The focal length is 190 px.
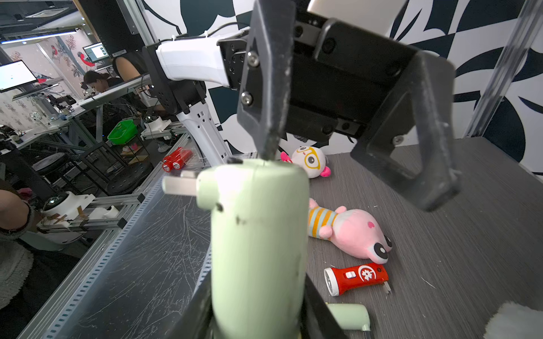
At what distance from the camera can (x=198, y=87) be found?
42.6 cm

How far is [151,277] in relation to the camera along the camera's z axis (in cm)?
52.8

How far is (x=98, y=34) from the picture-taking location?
0.68 meters

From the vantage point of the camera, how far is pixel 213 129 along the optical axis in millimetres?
465

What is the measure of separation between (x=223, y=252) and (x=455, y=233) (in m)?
0.58

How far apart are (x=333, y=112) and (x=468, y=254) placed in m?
0.49

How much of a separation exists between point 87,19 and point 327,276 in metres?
1.04

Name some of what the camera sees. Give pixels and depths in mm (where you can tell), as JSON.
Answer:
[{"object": "red flashlight", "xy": [357, 278], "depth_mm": 373}, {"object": "plug", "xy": [178, 187]}, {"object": "pale green flashlight", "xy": [258, 235]}, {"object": "pink plush", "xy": [352, 232], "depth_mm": 396}]

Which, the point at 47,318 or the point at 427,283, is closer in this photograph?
the point at 427,283

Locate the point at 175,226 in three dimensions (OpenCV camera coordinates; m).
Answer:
(-0.292, 0.175, 0.649)

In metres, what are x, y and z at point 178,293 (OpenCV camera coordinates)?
(-0.207, 0.287, 0.476)

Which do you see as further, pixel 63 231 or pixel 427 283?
pixel 63 231

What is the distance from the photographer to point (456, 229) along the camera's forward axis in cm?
42.8

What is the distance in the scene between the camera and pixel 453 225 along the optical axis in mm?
435

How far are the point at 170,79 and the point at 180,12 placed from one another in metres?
0.36

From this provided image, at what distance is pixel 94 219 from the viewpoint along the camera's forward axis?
754 mm

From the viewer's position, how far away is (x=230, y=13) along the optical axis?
1.851ft

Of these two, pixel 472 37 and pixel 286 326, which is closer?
pixel 286 326
